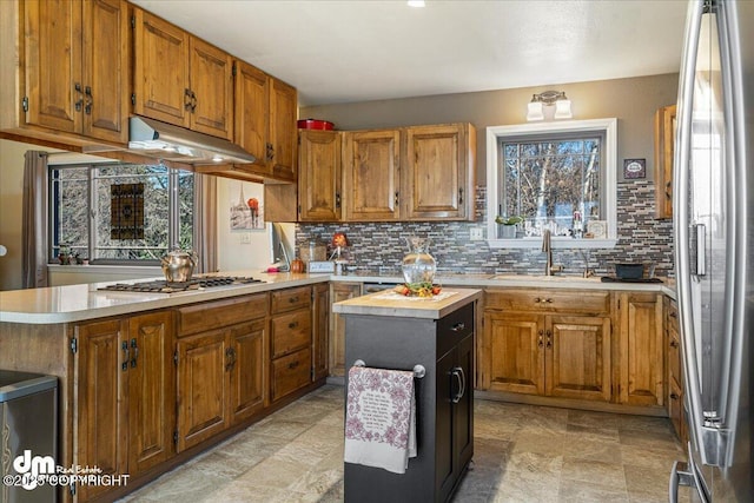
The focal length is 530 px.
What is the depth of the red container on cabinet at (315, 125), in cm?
463.7
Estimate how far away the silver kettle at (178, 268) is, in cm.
312.9
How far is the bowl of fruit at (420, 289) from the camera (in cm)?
247.1
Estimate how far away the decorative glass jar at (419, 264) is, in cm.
249.0
